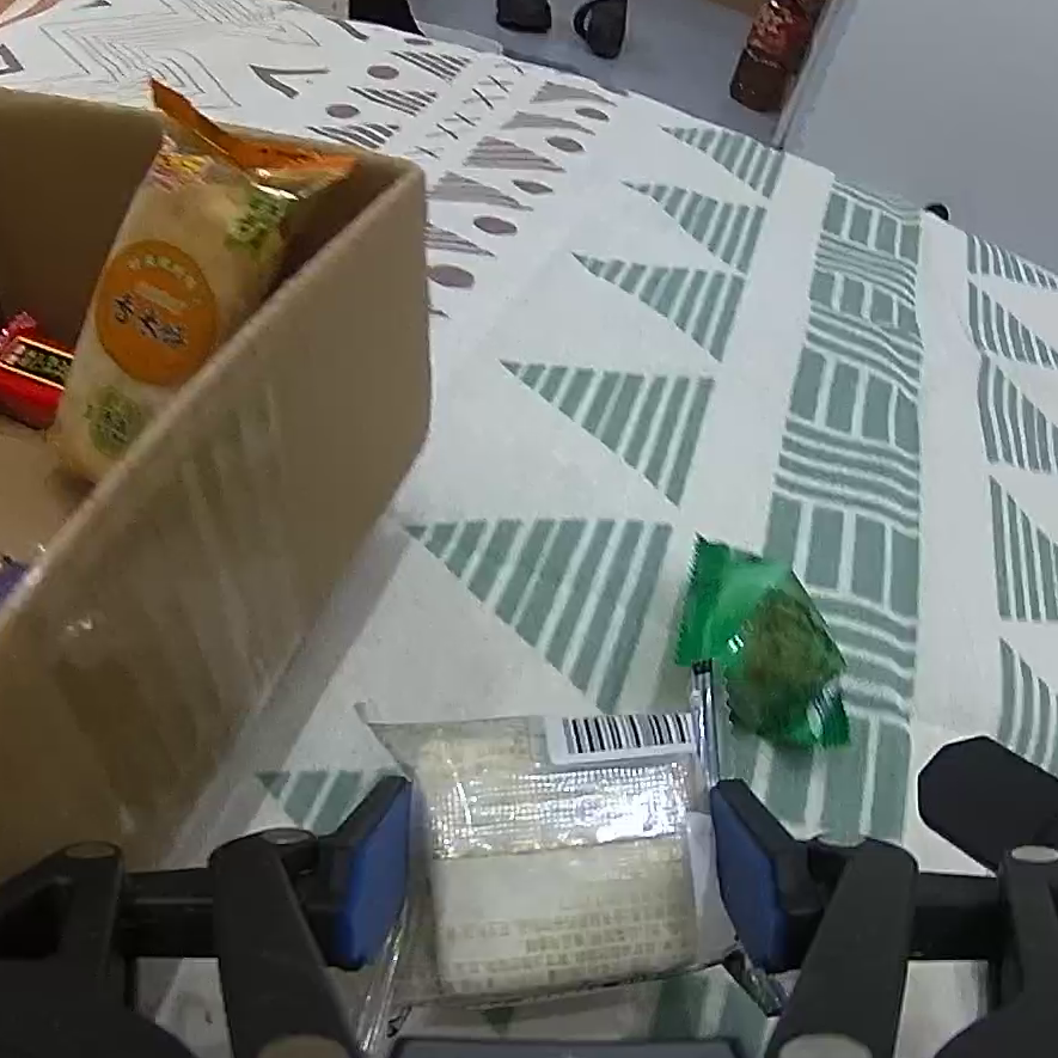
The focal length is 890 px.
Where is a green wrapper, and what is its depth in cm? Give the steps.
Position in the image: (752, 621)
Edge pixels: (751, 731), (789, 569)
Size in the image = sqrt((789 - 751)^2 + (731 - 569)^2) = 166 px
Physical size ≈ 4.2 cm
Depth = focal length * physical size / size in the image = 890 * 4.2 / 166 = 22.5 cm
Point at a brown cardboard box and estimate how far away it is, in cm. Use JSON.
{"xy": [173, 588], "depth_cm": 12.1}
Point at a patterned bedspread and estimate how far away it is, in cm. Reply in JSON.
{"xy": [1051, 534], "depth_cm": 30.6}
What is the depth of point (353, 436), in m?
0.171
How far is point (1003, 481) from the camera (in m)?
0.318
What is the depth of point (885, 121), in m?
1.214
